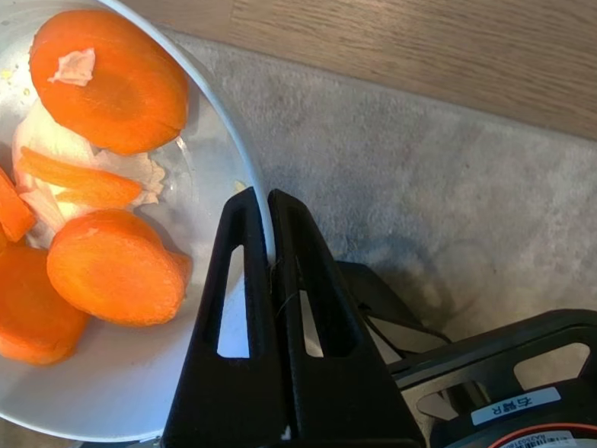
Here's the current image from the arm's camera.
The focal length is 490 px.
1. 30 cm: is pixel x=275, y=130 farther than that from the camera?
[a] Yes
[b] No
a
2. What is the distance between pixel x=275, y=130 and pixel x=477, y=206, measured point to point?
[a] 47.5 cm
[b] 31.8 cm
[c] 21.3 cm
b
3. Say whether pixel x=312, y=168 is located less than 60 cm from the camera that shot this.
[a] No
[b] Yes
a
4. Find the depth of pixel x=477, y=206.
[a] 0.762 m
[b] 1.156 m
a
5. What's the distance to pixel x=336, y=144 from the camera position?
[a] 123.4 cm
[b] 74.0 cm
b
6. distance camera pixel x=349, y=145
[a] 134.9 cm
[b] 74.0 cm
b
